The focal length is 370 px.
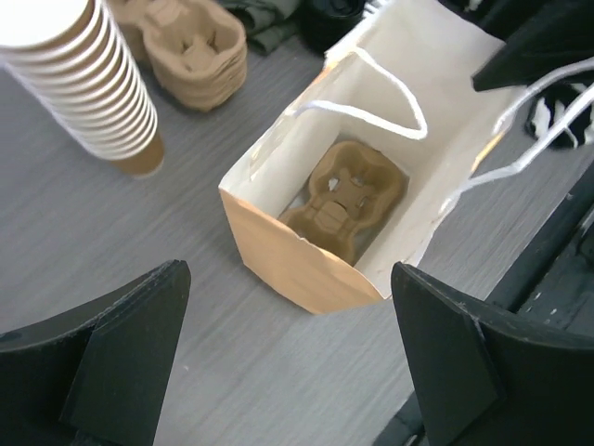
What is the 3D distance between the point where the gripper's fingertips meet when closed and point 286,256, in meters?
0.111

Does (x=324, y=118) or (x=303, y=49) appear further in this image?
(x=303, y=49)

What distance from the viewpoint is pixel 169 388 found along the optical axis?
41.8 centimetres

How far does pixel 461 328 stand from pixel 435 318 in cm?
1.6

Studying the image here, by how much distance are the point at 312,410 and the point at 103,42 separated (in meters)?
0.421

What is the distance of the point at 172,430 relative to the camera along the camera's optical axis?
1.334 ft

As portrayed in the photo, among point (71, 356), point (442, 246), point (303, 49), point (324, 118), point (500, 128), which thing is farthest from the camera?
point (303, 49)

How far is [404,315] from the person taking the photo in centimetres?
13.4

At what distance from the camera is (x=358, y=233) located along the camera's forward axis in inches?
17.71

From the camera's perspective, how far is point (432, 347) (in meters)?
0.107

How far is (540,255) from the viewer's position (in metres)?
0.509

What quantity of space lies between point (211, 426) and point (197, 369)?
0.064 meters

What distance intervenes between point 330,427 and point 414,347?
35.8 cm

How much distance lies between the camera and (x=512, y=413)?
0.227 feet

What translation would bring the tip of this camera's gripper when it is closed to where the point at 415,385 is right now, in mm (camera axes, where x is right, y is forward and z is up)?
(43, -27, -36)

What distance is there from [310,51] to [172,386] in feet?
1.652

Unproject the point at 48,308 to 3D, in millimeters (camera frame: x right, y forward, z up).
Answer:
(-296, 429, -100)

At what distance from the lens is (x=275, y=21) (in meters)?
0.529

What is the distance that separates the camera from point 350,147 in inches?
18.62

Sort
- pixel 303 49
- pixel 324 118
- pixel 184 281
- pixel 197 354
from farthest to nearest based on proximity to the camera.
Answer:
pixel 303 49 → pixel 197 354 → pixel 324 118 → pixel 184 281

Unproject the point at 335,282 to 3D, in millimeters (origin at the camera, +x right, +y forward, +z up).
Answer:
(25, 239, -37)

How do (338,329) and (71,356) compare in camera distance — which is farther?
(338,329)

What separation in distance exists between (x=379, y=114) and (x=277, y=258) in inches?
8.45

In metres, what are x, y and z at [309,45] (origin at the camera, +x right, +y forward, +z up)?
(0.018, 0.552, 0.274)

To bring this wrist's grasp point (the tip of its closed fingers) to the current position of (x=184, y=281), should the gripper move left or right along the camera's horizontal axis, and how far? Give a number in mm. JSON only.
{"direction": "left", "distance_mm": 42}

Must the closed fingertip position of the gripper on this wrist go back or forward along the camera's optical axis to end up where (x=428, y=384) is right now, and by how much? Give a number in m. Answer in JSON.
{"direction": "back", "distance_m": 0.039}

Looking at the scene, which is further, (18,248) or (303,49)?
(303,49)
